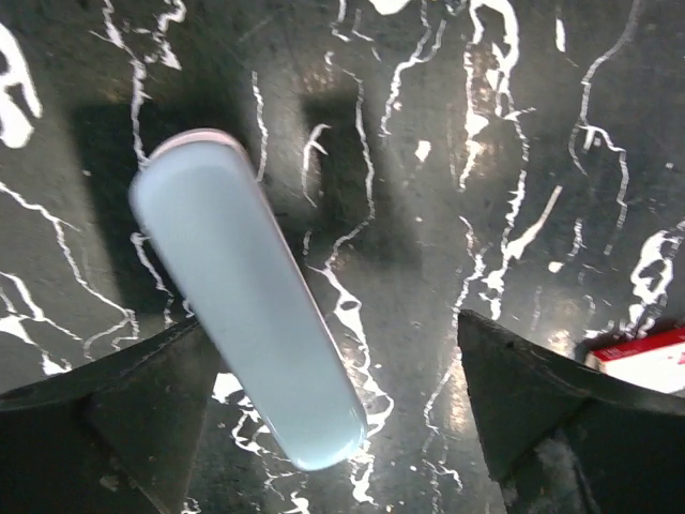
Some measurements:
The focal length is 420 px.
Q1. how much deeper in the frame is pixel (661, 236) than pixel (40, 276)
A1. about 67 mm

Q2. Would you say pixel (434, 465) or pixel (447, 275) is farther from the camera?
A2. pixel (434, 465)

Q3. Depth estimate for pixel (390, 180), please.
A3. about 148 mm

